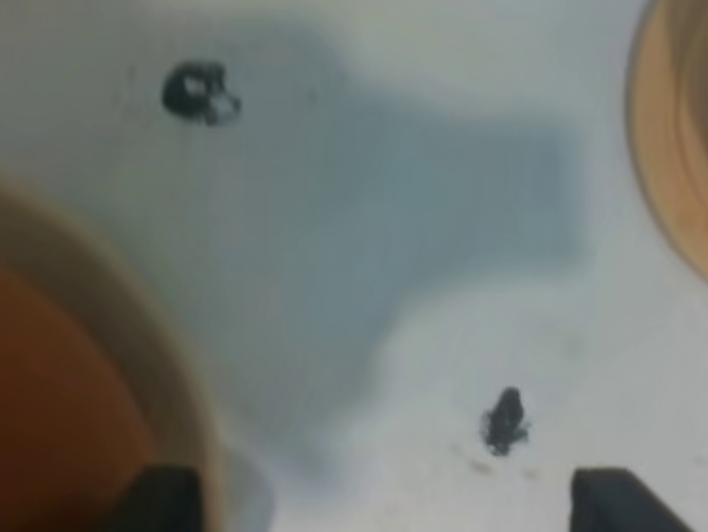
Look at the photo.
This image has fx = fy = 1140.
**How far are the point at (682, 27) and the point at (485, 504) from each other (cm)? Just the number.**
8.1

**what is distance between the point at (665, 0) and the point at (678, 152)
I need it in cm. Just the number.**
2.4

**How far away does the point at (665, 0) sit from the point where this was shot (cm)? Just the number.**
18.0

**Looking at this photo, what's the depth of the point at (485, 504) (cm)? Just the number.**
18.4

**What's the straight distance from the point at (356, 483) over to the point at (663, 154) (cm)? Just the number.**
7.1

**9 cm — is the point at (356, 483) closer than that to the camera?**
no

